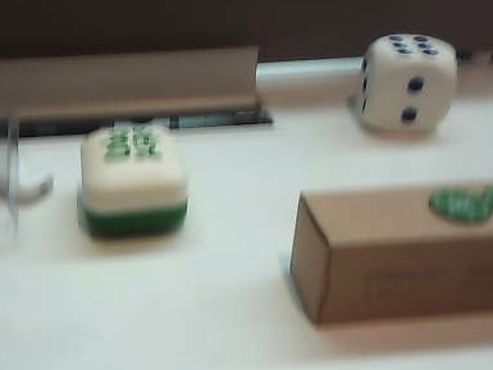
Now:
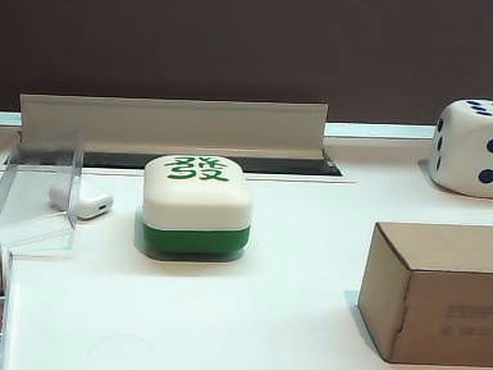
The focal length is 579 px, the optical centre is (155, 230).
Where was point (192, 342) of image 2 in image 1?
[140, 327]
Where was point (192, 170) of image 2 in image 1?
[127, 146]
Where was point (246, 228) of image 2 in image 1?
[184, 203]
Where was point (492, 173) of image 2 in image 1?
[413, 112]
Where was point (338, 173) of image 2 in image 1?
[270, 121]
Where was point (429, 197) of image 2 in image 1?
[356, 143]
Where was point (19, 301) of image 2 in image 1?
out of view
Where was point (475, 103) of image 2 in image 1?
[398, 38]
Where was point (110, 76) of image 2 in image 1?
[36, 35]
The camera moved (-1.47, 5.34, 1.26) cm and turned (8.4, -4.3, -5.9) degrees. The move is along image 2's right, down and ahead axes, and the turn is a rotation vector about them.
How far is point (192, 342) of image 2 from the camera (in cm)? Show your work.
In image 1: (140, 327)
Lens distortion: small
With the camera's turn undone = (140, 327) rotated by (-8.4, 4.3, 5.9) degrees = (169, 417)
Disparity in y = 417 - 342 = 75 px
Pixels from centre = 417 - 230 = 187 px
Depth = (focal length * move down - pixels from centre * move ahead) / disparity = (579 * 5.34 - 187 * 1.26) / 75 = (3091.86 - 235.62) / 75 = 2856.24 / 75 = 38.1 cm
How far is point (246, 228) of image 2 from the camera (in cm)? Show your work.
In image 1: (184, 203)
Lens distortion: small
With the camera's turn undone = (184, 203) rotated by (-8.4, 4.3, 5.9) degrees = (226, 294)
Disparity in y = 294 - 228 = 66 px
Pixels from centre = 294 - 230 = 64 px
Depth = (focal length * move down - pixels from centre * move ahead) / disparity = (579 * 5.34 - 64 * 1.26) / 66 = (3091.86 - 80.64) / 66 = 3011.22 / 66 = 45.6 cm
